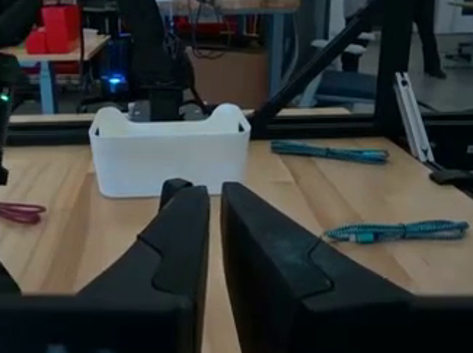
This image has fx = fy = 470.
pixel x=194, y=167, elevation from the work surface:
3.8 cm
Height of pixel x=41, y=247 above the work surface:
0.0 cm
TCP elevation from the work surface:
21.2 cm
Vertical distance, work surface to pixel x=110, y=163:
4.8 cm
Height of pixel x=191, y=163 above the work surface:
4.3 cm
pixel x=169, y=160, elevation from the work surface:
5.0 cm
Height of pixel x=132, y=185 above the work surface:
1.9 cm
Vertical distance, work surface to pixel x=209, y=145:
6.6 cm
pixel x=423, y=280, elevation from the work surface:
0.0 cm
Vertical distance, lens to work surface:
26.5 cm
